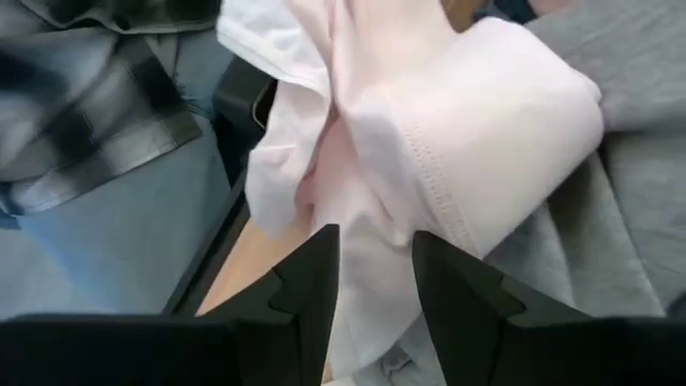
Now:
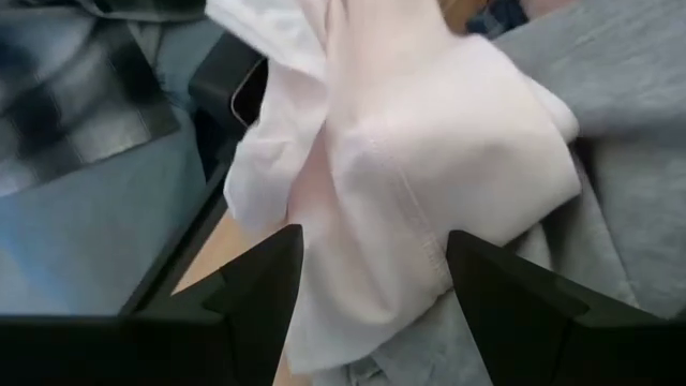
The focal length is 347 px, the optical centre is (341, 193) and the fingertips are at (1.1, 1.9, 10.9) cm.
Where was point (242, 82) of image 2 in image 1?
[261, 92]
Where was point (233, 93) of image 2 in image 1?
[253, 103]
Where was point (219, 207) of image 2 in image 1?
[245, 208]
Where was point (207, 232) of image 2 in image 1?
[237, 232]
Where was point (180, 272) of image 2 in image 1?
[214, 273]
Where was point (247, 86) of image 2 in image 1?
[265, 95]
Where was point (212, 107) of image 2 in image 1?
[233, 114]
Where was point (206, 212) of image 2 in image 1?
[235, 214]
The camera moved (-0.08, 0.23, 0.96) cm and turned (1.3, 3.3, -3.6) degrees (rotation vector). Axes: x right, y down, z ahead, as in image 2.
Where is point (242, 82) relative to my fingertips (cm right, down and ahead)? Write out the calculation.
Same point in image 1: (261, 92)
Lens distortion: small
Without the rotation = (261, 92) rotated by (-1.3, -3.3, 3.6) degrees = (247, 94)
Disparity in y = 94 − 82 = 12 px
Pixels from centre = 94 − 193 = -99 px
Depth = (focal length × move down − pixels from centre × move ahead) / disparity = (347 × 0.23 − (-99) × 0.96) / 12 = (79.81 − (-95.04)) / 12 = 174.85 / 12 = 14.6 cm
Right of the camera = (x − centre x) × depth / focal length = (242 − 341) × 14.6 / 347 = -4.2 cm
Down from the camera = (y − centre y) × depth / focal length = (82 − 193) × 14.6 / 347 = -4.7 cm
From the fingertips = (right, down, depth) − fingertips = (-4.2, -4.7, 14.6) − (1.1, 1.9, 10.9) = (-5.3, -6.6, 3.7) cm
Would the fingertips close on that exact spot? no
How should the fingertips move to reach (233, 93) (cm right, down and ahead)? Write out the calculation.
Same point in image 1: (253, 103)
Lens distortion: small
Without the rotation = (253, 103) rotated by (-1.3, -3.3, 3.6) degrees = (238, 104)
Disparity in y = 104 − 93 = 11 px
Pixels from centre = 104 − 193 = -89 px
Depth = (focal length × move down − pixels from centre × move ahead) / disparity = (347 × 0.23 − (-89) × 0.96) / 11 = (79.81 − (-85.44)) / 11 = 165.25 / 11 = 15.0 cm
Right of the camera = (x − centre x) × depth / focal length = (233 − 341) × 15.0 / 347 = -4.7 cm
Down from the camera = (y − centre y) × depth / focal length = (93 − 193) × 15.0 / 347 = -4.3 cm
From the fingertips = (right, down, depth) − fingertips = (-4.7, -4.3, 15.0) − (1.1, 1.9, 10.9) = (-5.8, -6.2, 4.1) cm
Would the fingertips close on that exact spot? no
